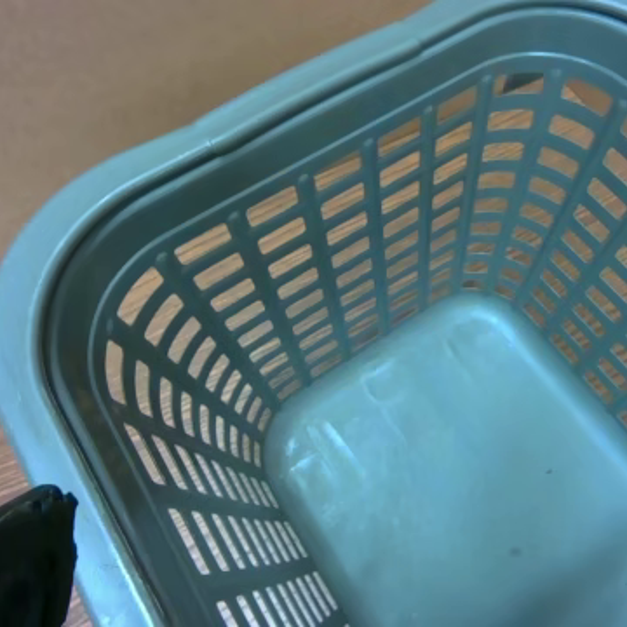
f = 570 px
### Left or right: which way must the jaws travel to line up with the basket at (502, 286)?
[1] left [2] right
2

### Is the gripper going to be short of the basket even after moving 200 mm in the direction it points?
[1] Yes [2] No
1

